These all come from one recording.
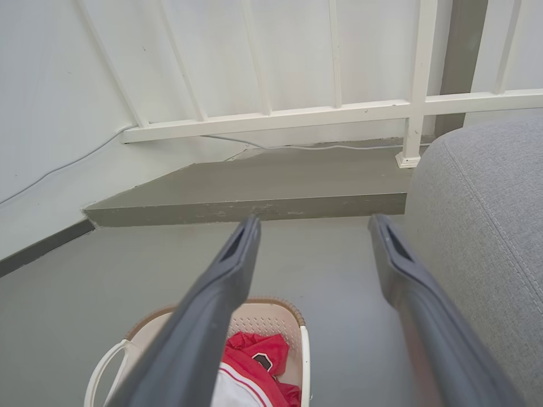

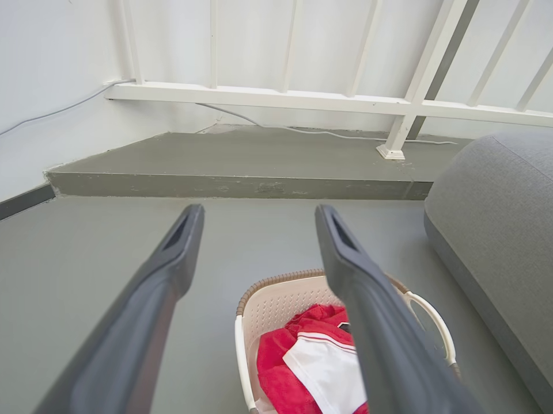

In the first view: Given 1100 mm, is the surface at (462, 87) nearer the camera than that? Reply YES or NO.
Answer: YES.
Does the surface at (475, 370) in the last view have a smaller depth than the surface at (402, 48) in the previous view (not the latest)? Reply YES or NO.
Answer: YES.
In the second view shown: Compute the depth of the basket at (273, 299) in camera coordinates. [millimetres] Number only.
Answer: 471
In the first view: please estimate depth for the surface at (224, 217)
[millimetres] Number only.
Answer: 828
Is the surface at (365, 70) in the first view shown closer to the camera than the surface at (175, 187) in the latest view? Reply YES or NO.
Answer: NO.
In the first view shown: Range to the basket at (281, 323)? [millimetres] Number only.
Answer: 457
